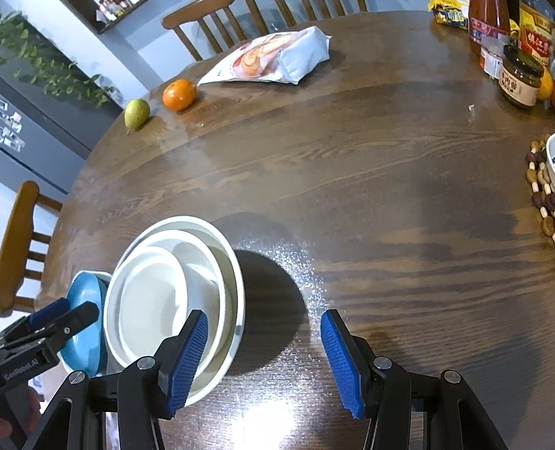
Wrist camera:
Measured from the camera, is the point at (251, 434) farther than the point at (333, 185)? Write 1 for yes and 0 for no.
0
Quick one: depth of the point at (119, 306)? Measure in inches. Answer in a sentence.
From the lens, the point at (119, 306) is about 6.1 inches away.
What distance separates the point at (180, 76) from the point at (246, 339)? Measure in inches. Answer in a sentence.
Measured in 3D, the distance from the point at (180, 76) to the point at (246, 339) is 23.5 inches.
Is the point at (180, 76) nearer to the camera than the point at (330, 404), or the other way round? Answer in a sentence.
Looking at the point at (330, 404) and the point at (180, 76), the camera sits closer to the point at (330, 404).
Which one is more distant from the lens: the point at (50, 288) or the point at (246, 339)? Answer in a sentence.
When the point at (50, 288) and the point at (246, 339) are compared by camera distance, the farther is the point at (50, 288).
